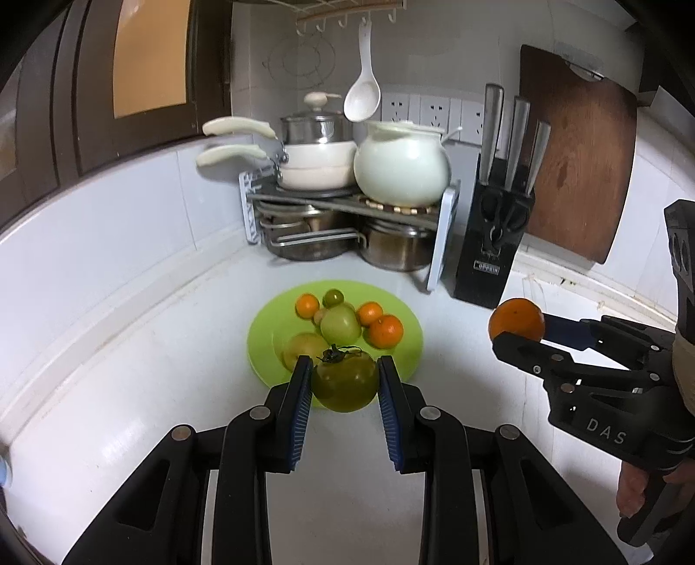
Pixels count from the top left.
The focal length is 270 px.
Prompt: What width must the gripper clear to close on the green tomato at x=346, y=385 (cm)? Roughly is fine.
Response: Somewhere near 3 cm.

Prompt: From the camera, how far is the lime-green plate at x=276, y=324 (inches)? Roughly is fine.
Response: 14 in or so.

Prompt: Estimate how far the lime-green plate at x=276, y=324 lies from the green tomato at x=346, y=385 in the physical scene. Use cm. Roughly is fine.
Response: ~26 cm

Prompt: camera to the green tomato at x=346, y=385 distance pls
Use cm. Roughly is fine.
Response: Approximately 10 cm.

